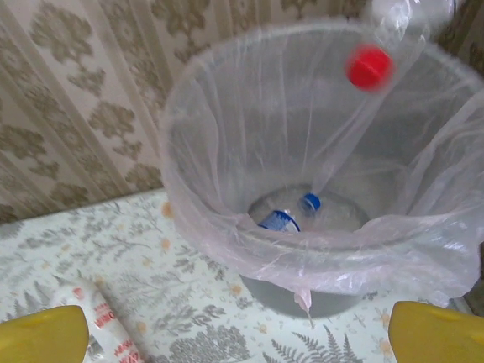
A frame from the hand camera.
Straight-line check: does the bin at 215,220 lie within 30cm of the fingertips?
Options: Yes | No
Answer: Yes
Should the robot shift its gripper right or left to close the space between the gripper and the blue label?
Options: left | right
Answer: right
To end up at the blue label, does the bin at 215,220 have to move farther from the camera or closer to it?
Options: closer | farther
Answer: farther
